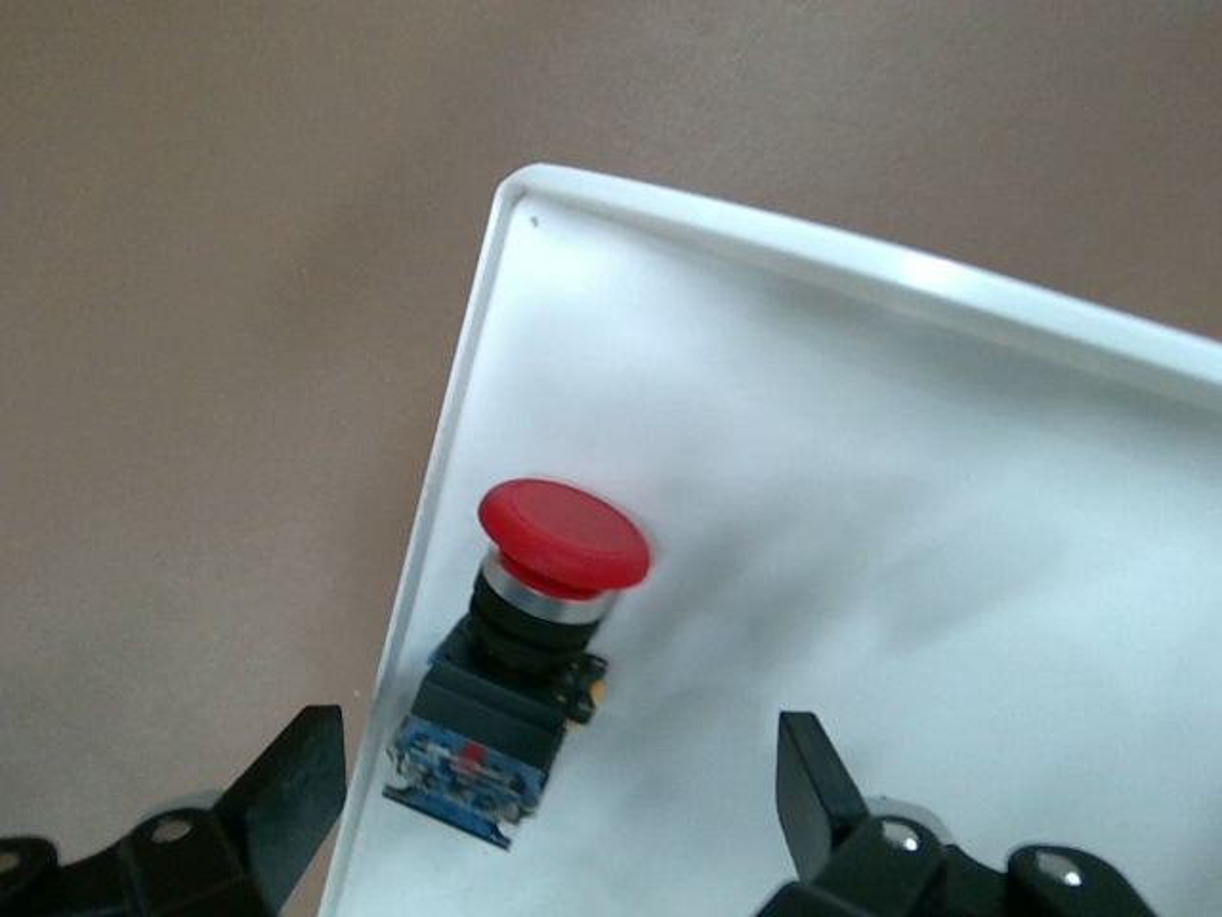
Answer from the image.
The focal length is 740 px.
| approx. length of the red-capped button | 3.8 cm |
